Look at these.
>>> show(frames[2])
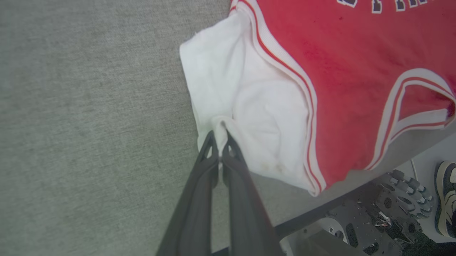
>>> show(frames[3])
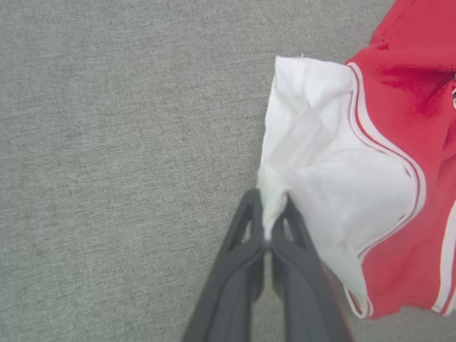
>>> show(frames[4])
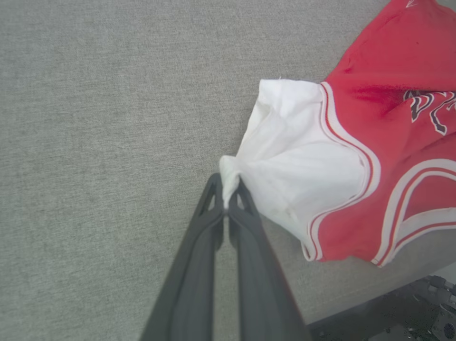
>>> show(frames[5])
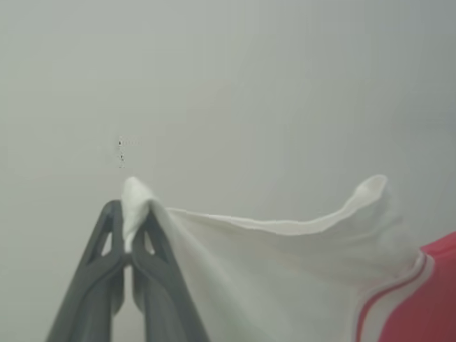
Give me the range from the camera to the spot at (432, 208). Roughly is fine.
74 cm

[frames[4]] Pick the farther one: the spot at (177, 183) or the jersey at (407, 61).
the jersey at (407, 61)

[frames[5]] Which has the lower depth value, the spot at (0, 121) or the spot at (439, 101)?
the spot at (0, 121)

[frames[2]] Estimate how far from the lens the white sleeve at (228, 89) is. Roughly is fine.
12 cm

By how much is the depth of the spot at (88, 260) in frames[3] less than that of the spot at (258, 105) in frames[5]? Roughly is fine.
51 cm

